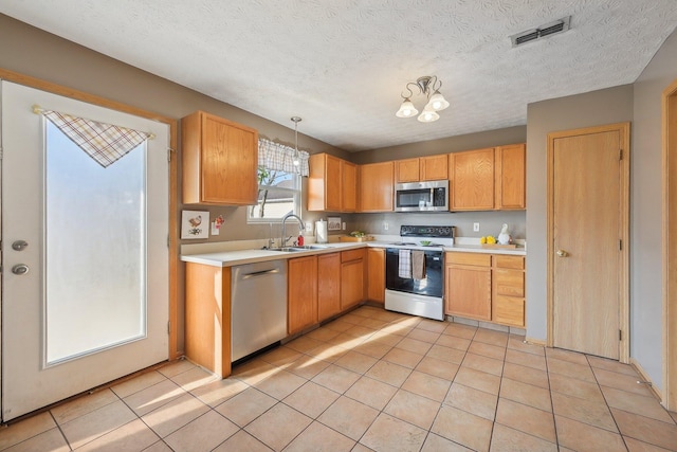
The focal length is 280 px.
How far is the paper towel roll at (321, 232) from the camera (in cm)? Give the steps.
Edges: (321, 219), (321, 243)
Physical size ≈ 34.0 cm
Size in the image = 243 − 219 = 24 px
Distance = focal length × physical size / size in the image = 280 × 34.0 / 24 = 396.7 cm
